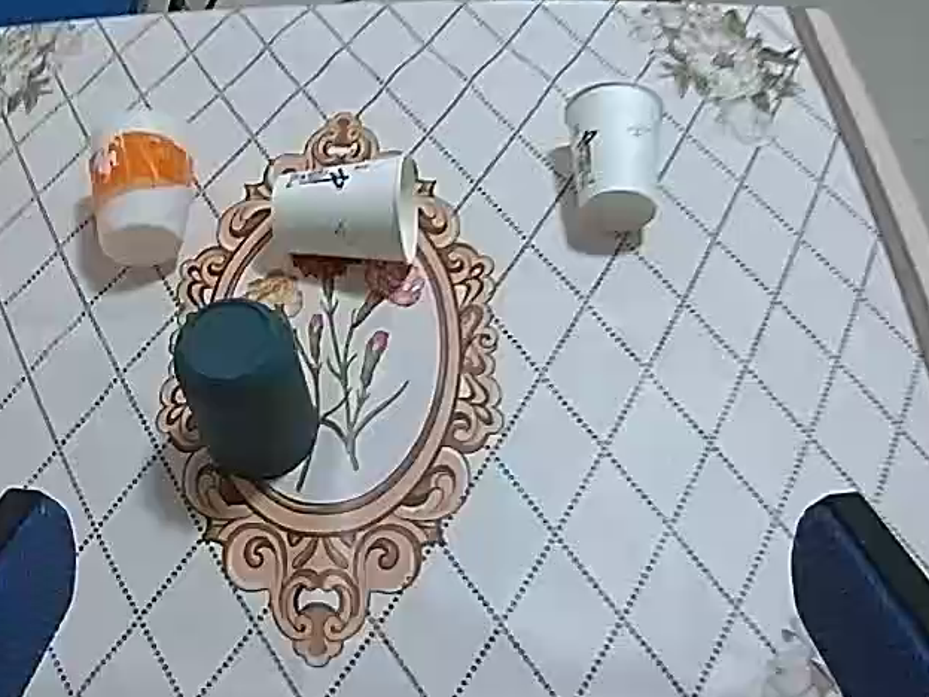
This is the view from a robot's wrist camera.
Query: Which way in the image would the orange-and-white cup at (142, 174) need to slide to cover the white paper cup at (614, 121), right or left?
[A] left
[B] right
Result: [B]
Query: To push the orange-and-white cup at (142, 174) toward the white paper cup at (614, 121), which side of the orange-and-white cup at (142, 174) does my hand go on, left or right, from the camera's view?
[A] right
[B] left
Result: [B]
